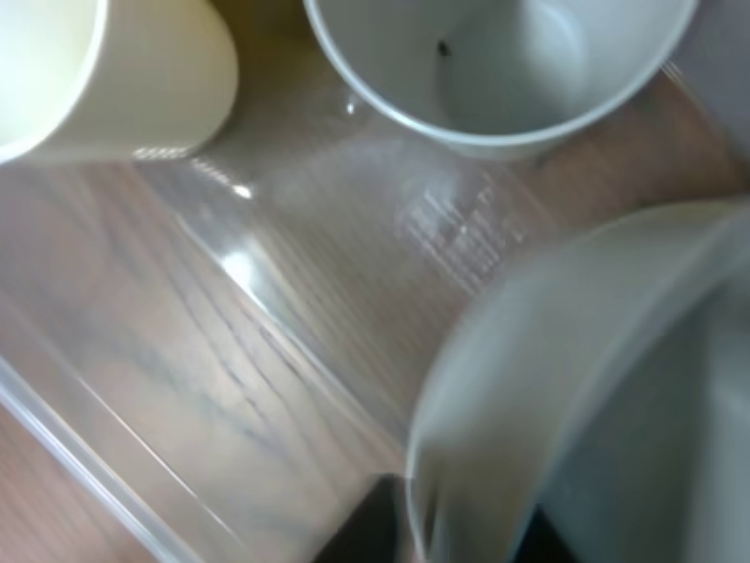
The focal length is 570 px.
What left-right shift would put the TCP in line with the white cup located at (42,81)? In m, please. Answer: 0.086 meters to the left.
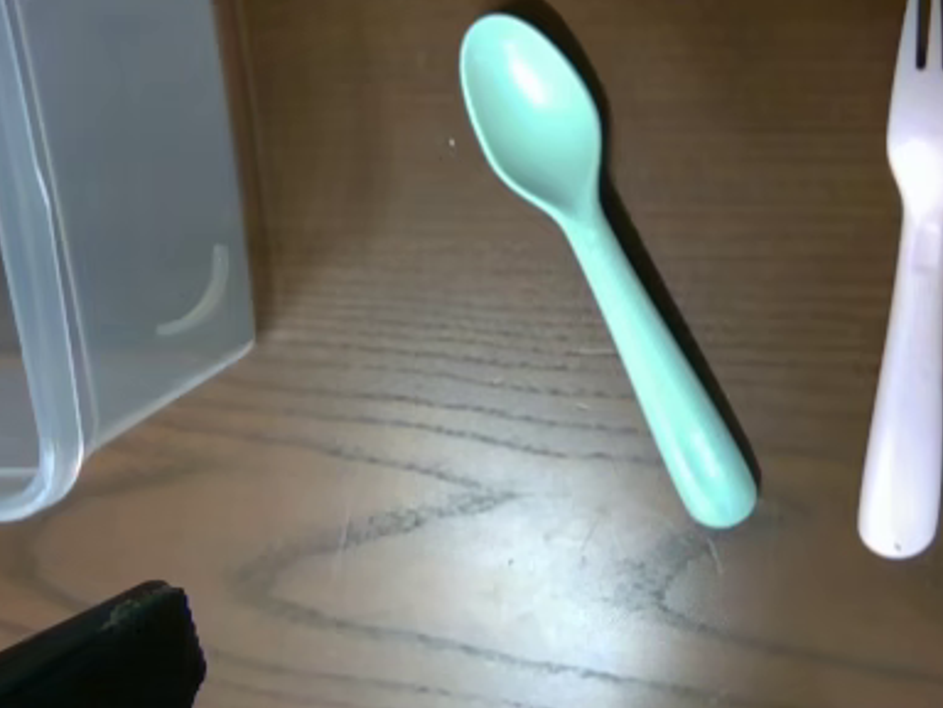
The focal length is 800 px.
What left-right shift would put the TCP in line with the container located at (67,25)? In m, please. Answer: 0.109 meters to the left.
